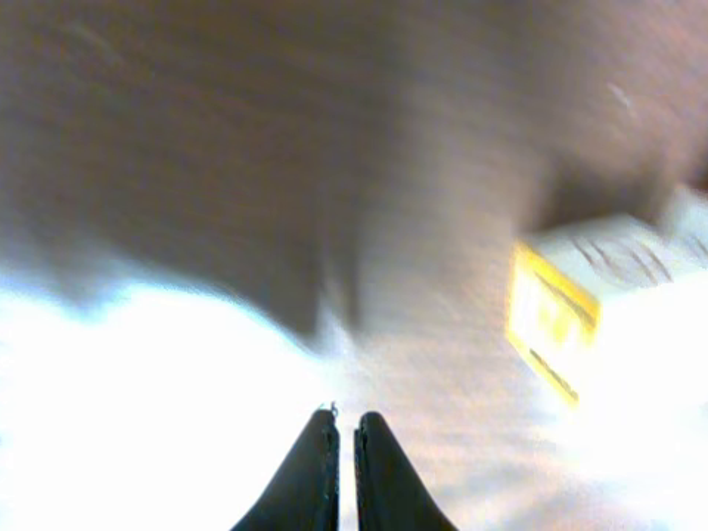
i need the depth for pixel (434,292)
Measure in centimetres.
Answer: 11.1
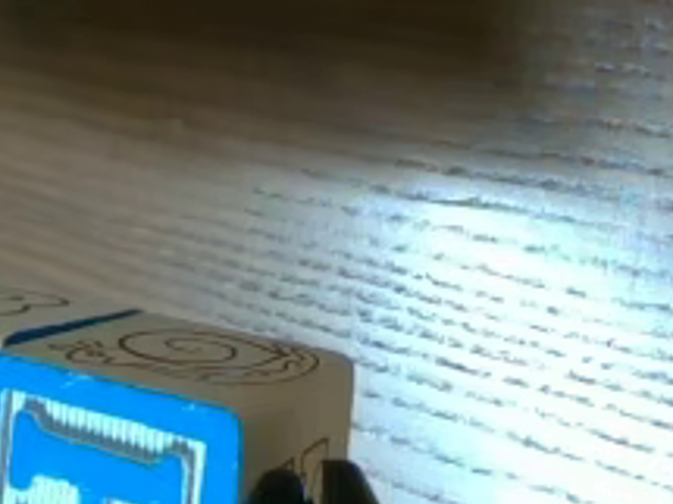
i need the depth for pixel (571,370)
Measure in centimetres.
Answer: 16.8
